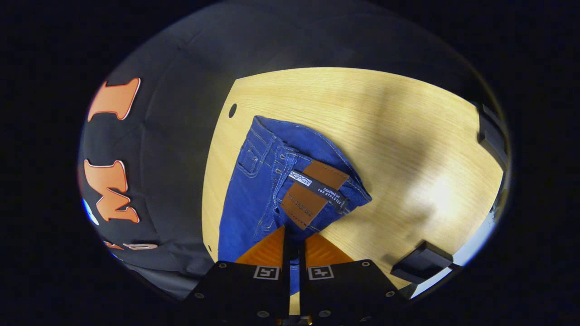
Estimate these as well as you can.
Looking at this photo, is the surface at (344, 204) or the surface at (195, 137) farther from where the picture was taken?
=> the surface at (195, 137)
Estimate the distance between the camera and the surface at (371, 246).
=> 5.1 inches
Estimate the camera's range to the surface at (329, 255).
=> 3.3 inches
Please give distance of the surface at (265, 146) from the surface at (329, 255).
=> 8.7 inches
